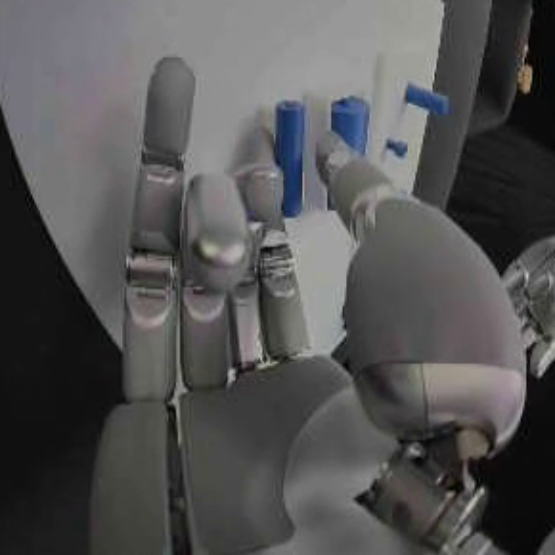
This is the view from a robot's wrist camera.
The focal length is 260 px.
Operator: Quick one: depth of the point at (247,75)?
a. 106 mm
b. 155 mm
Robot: a.
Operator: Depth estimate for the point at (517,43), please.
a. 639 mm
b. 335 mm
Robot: a.
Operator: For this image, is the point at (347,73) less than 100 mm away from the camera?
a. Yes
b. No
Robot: b.
